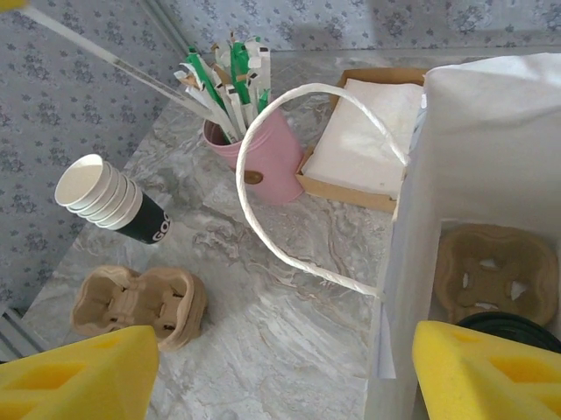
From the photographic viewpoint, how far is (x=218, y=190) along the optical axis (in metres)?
0.618

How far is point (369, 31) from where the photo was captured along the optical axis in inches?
24.60

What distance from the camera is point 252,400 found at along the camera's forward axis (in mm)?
424

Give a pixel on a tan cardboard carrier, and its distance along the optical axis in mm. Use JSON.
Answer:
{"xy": [495, 276], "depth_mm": 379}

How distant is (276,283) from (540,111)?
14.26 inches

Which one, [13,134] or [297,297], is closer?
[297,297]

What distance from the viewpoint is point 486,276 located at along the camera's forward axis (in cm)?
38.3

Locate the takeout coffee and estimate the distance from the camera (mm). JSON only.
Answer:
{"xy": [513, 323], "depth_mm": 248}

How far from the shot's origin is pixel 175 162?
2.318 ft

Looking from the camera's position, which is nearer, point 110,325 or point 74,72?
point 110,325

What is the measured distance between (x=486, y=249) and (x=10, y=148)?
801mm

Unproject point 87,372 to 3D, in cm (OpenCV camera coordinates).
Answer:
(-3.8, 3.2, 6.6)

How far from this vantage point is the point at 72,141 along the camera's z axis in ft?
2.387

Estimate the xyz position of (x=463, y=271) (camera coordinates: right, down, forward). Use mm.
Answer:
(207, 70, 387)

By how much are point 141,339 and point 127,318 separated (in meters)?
0.446

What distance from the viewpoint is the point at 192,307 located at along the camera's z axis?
1.467 ft

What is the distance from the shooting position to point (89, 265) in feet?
2.171

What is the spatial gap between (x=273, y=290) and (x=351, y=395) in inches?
6.49

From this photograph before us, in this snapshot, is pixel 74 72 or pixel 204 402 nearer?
pixel 204 402
